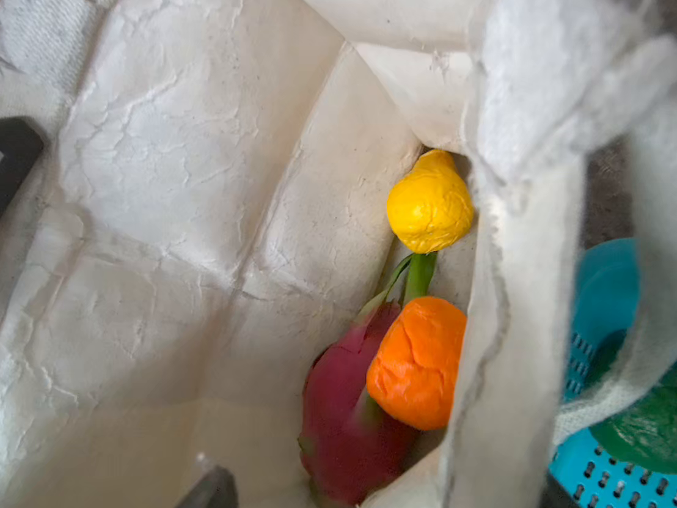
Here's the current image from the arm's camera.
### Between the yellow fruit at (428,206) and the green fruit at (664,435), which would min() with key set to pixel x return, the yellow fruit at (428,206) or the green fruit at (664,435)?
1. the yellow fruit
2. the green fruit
1

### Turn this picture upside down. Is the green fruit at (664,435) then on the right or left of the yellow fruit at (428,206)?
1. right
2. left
2

